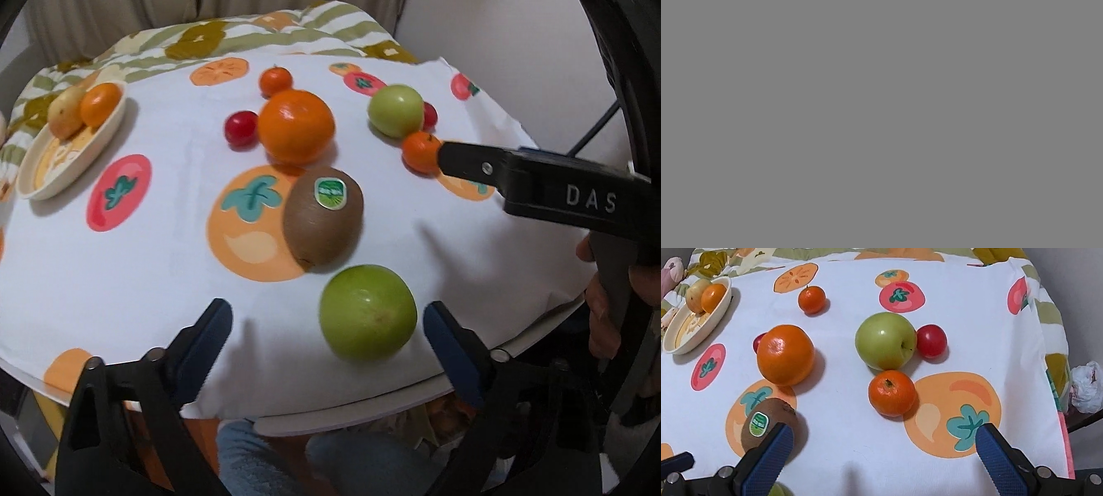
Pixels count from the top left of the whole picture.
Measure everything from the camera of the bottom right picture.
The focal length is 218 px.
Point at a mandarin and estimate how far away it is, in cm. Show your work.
Location: (891, 392)
Edges: (876, 375), (908, 412)
Size in the image = √((908 - 876)² + (412 - 375)²) = 49 px
Actual size ≈ 4.0 cm
Depth = focal length × actual size / size in the image = 218 × 4.0 / 49 = 17.8 cm
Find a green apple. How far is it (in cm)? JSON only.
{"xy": [885, 341], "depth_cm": 17.6}
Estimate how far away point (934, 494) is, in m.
0.143
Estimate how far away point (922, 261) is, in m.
0.312
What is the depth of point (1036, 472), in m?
0.062
